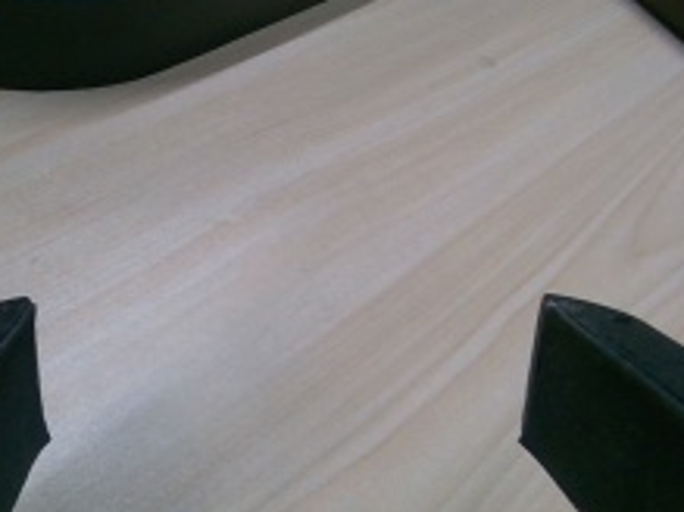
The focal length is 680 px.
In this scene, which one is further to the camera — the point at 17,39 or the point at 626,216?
the point at 626,216

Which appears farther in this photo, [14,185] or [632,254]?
[632,254]

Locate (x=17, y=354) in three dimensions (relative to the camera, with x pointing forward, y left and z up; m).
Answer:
(0.079, 0.041, -0.012)

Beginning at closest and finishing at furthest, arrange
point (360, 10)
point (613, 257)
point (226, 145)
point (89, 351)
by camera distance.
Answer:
point (89, 351) < point (226, 145) < point (613, 257) < point (360, 10)

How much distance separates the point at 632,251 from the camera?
223mm

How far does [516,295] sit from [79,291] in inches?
4.59

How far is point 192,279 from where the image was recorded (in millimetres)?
159

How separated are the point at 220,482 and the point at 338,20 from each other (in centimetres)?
16.2

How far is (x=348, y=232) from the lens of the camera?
185mm

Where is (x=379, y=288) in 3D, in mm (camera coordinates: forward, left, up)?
(179, -9, -9)

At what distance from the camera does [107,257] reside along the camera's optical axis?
0.503 feet

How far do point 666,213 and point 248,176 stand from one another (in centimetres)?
14.0

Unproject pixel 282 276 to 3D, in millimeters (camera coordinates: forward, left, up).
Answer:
(169, 15, -5)

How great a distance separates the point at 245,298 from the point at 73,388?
0.152 feet

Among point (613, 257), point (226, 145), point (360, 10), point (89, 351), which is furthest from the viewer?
point (360, 10)

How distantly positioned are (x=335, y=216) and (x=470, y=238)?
0.04m

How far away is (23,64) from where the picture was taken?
6.38 inches

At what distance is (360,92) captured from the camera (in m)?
0.22

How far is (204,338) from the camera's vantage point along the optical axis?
15.2 centimetres

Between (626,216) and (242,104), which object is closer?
(242,104)

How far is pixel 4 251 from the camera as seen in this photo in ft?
0.47

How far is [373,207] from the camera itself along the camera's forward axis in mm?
194

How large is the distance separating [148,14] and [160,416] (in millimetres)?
102
